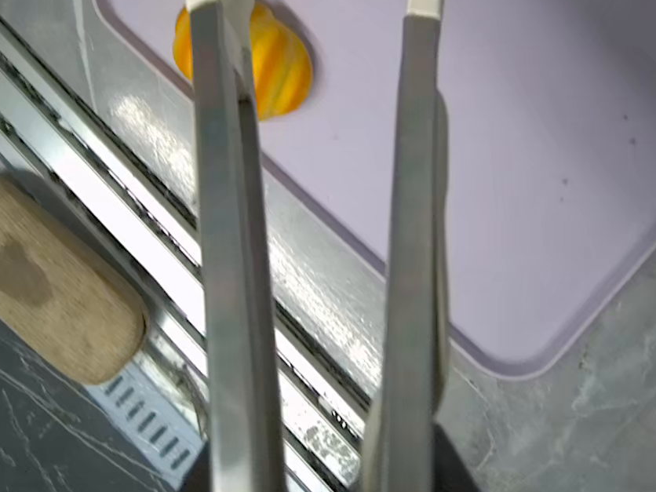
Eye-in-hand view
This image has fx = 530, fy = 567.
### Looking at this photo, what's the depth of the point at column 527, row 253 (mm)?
Around 339 mm.

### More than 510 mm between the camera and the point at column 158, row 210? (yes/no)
no

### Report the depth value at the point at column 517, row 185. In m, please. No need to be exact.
0.33 m from the camera.

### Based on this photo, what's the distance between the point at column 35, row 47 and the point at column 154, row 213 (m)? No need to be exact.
They're about 0.14 m apart.

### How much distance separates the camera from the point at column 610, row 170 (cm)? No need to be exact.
Depth: 32 cm.

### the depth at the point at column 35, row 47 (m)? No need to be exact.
The camera is 0.36 m from the point at column 35, row 47.

